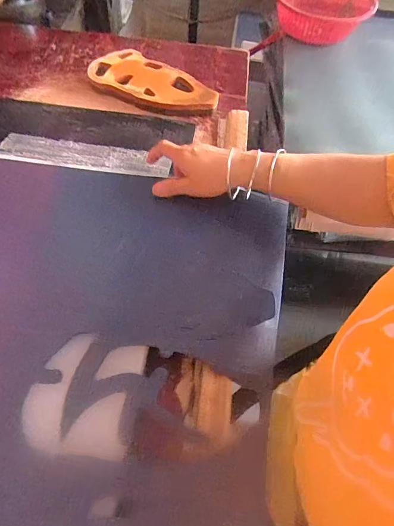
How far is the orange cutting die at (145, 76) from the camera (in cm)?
63.1
